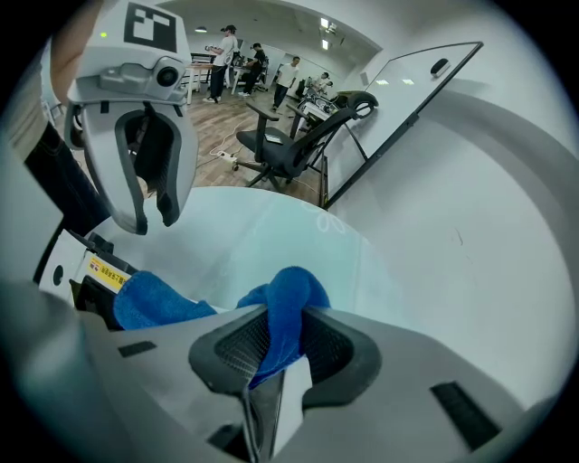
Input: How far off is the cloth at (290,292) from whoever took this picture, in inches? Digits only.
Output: 4.2
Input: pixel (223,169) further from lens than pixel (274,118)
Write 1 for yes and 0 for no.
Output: 1
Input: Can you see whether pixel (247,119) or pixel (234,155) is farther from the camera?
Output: pixel (247,119)
